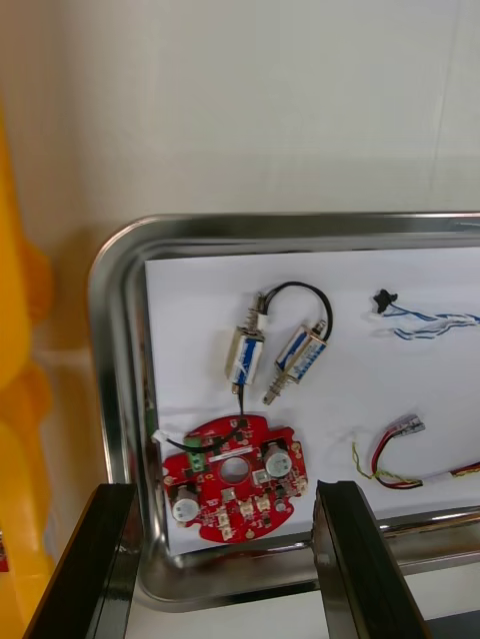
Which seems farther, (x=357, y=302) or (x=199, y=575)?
(x=199, y=575)

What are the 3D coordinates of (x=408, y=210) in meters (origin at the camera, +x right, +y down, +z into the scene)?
(0.103, -0.058, 0.226)

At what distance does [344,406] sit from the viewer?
0.852 ft

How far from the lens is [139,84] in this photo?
184 millimetres

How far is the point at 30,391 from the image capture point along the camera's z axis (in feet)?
0.644

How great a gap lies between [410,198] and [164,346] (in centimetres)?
16.5

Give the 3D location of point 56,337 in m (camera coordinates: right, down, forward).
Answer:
(-0.096, 0.016, 0.216)

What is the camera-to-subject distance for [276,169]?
20.7cm

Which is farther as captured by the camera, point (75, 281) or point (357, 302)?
point (357, 302)

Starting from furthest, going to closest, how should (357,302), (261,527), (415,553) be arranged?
(415,553)
(261,527)
(357,302)

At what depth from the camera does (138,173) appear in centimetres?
19.7

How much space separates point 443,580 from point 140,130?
1.438 ft

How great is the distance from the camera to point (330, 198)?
0.710ft

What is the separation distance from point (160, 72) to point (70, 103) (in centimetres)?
4.5

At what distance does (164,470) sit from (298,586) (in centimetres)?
12.6

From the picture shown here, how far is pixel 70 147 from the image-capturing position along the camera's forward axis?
0.617 feet

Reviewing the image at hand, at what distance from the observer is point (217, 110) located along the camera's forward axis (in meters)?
0.194

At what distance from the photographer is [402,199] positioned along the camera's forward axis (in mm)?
224

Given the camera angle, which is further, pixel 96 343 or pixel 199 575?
pixel 199 575

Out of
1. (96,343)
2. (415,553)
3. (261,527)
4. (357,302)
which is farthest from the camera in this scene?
(415,553)

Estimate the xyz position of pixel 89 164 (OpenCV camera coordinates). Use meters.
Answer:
(-0.069, -0.071, 0.192)

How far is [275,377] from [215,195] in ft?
0.376

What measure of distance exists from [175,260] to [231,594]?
224 mm
